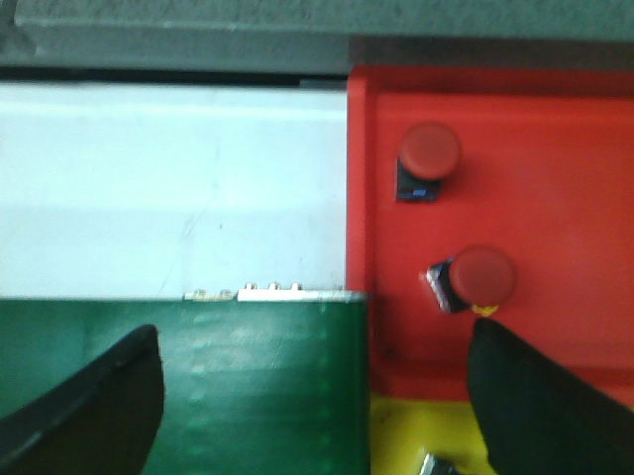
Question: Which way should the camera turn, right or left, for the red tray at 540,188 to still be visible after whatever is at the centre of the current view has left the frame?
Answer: right

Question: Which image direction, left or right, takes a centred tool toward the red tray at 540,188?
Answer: right

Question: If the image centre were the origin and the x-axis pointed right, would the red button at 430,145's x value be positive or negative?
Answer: positive

